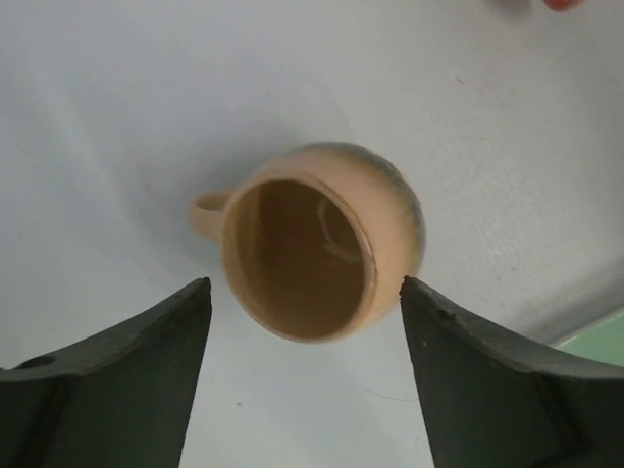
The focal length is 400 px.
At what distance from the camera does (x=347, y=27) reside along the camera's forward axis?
25.7cm

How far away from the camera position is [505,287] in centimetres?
28.4

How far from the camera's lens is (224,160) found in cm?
26.2

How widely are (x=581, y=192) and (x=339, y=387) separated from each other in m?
0.22

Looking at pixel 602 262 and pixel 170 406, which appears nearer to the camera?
pixel 170 406

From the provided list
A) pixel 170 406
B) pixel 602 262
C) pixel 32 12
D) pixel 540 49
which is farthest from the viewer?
pixel 602 262

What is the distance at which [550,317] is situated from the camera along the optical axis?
0.948ft

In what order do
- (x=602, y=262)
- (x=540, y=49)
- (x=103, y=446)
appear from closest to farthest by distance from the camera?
(x=103, y=446) < (x=540, y=49) < (x=602, y=262)

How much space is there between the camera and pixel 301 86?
25.9 centimetres

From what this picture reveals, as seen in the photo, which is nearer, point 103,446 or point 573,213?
point 103,446

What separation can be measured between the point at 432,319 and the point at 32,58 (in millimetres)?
283

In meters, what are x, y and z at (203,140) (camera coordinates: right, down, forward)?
(-0.071, -0.061, 0.260)

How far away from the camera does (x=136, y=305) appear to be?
270 mm

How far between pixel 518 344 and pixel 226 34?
0.806ft

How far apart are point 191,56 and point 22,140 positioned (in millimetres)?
121

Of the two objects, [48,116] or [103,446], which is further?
[48,116]

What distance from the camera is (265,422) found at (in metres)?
0.28

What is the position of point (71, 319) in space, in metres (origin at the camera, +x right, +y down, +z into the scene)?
(-0.164, 0.059, 0.268)

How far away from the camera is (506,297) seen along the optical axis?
28.5 cm

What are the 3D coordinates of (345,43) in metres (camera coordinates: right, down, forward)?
(0.021, -0.123, 0.258)

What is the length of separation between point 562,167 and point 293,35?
20.4cm

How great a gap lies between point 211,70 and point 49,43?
0.10m

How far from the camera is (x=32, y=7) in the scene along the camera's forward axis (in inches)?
9.61
